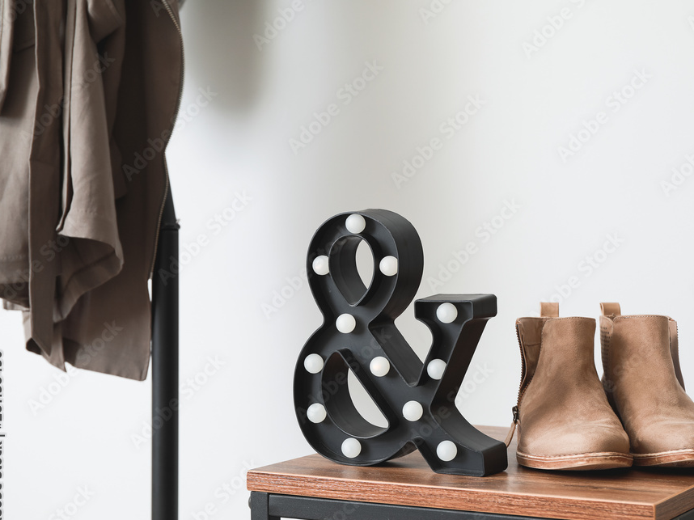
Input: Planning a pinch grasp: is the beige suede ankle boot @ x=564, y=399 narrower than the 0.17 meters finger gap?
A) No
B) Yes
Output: B
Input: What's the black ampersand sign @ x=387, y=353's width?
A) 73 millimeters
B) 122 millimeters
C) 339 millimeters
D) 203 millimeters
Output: D
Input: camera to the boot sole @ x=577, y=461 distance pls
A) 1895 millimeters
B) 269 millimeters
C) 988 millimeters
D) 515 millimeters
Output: C
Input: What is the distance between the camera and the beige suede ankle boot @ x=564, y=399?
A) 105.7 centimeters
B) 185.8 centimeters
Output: A
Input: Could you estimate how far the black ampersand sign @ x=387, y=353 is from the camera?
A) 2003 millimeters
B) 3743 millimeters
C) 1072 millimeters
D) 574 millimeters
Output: C
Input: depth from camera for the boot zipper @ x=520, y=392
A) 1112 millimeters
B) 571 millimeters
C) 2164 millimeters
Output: A
